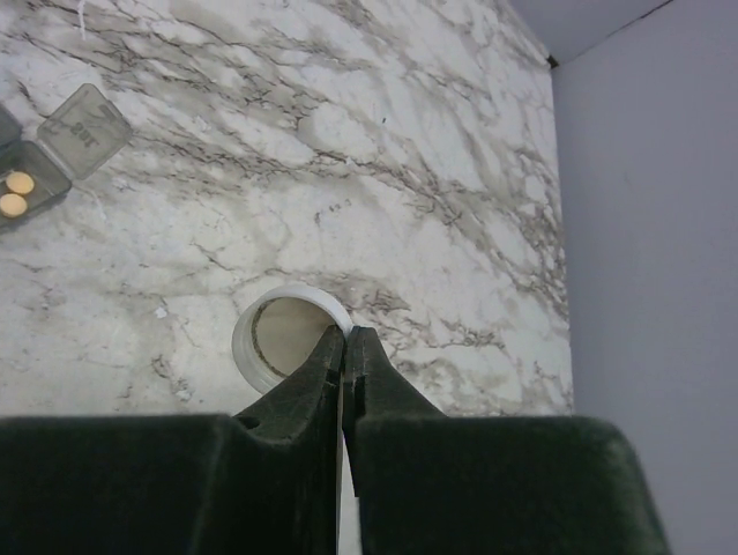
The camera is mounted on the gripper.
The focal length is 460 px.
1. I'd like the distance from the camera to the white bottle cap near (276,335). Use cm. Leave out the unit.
16
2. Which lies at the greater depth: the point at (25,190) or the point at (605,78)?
point at (605,78)
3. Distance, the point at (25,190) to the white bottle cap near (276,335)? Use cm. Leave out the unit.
15
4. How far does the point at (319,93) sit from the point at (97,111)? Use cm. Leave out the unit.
20
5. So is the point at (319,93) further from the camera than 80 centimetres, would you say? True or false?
false
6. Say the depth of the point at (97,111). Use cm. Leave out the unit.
19
